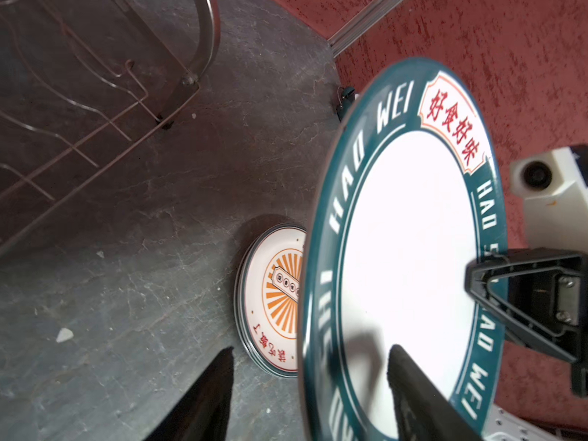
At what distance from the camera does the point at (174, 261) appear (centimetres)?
26.5 centimetres
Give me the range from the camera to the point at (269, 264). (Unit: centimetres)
32.3 centimetres
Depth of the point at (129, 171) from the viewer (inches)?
10.1 inches
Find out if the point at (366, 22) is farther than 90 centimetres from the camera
No
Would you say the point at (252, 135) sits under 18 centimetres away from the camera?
No
